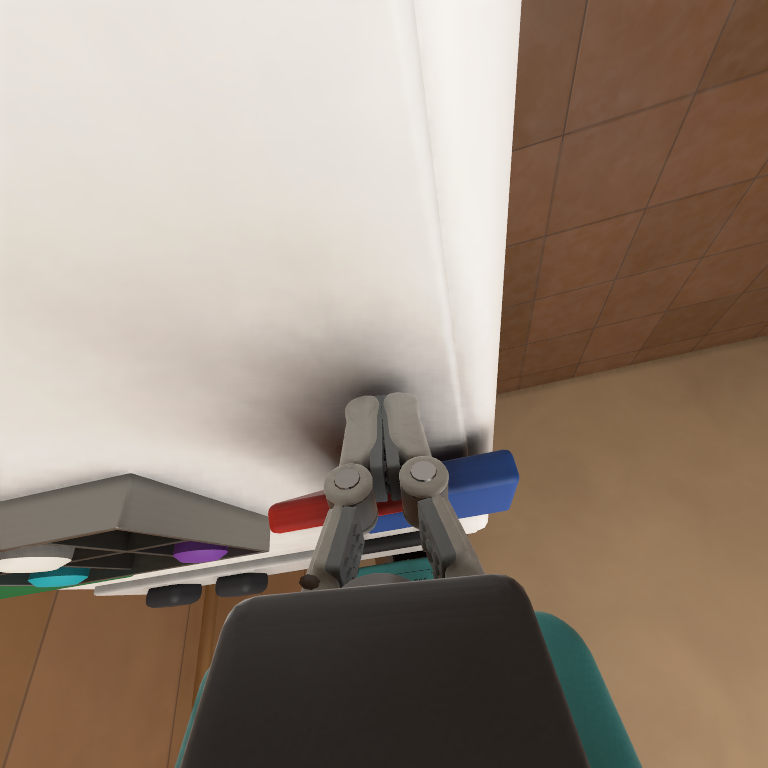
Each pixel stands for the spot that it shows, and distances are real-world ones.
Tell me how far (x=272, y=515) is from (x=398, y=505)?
43 millimetres

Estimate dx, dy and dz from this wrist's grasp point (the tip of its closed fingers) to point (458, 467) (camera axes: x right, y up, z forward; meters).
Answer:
(0.038, -0.026, 0.060)

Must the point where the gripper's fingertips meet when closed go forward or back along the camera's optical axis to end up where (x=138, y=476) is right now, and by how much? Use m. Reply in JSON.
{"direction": "forward", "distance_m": 0.053}

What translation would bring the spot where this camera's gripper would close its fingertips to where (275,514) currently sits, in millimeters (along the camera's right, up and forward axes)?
(-37, -28, 0)

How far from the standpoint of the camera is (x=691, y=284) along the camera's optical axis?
1.416m

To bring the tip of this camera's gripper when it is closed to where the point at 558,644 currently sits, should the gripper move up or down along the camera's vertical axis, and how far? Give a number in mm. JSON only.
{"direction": "down", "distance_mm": 20}

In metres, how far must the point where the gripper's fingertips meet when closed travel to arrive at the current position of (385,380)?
0.018

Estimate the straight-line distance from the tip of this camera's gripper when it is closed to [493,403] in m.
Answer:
0.079

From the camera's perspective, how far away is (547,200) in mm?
1022

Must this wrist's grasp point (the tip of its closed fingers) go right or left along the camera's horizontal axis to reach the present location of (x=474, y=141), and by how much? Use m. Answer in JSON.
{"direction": "right", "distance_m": 0.017}

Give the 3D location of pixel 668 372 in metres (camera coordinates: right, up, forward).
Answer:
(1.496, 0.060, 1.862)

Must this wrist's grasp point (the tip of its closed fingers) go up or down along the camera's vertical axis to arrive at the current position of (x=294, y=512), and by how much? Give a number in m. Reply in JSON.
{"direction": "down", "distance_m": 0.027}

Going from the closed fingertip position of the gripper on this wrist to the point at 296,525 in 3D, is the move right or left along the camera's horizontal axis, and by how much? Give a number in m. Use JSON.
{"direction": "left", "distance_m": 0.029}

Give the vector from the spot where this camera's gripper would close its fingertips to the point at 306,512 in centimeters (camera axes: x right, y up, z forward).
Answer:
(-2.6, -2.7, -0.2)

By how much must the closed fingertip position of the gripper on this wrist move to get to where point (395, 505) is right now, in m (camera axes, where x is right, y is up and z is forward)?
(0.004, -0.023, -0.007)

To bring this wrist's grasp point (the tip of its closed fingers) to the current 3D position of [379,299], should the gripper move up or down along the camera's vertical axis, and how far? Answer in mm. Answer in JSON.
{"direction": "up", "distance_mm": 38}

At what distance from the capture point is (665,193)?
1.049m

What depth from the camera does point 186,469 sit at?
0.570 ft
